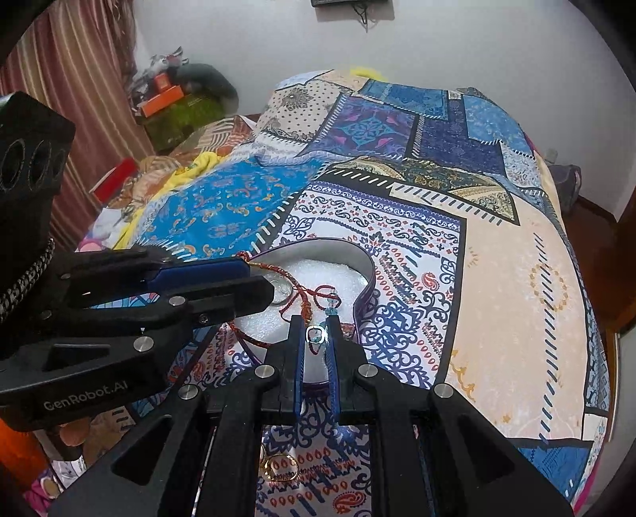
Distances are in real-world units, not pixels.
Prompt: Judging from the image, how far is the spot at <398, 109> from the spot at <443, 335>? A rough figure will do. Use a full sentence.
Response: The segment joining the spot at <398, 109> and the spot at <443, 335> has a length of 23 in.

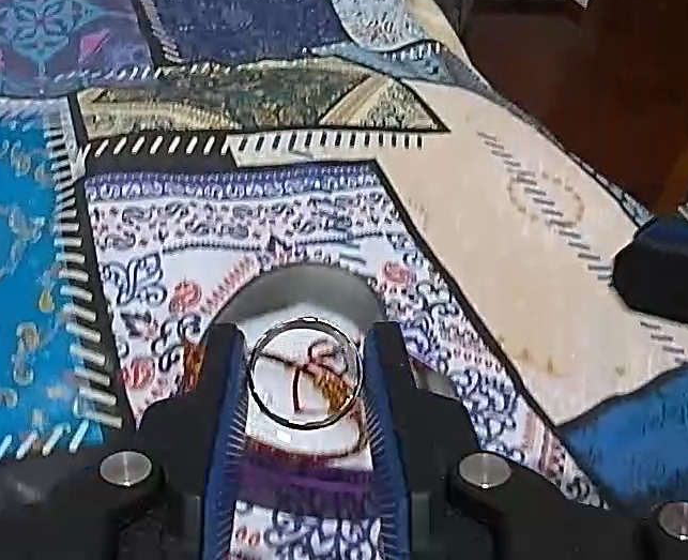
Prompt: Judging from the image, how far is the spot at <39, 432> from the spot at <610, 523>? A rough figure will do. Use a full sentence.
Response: The segment joining the spot at <39, 432> and the spot at <610, 523> has a length of 8 in.

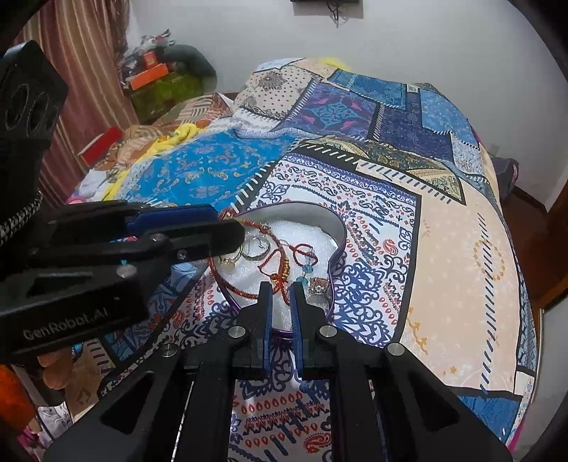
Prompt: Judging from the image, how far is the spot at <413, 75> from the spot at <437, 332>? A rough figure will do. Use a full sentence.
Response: The segment joining the spot at <413, 75> and the spot at <437, 332> has a length of 56 in.

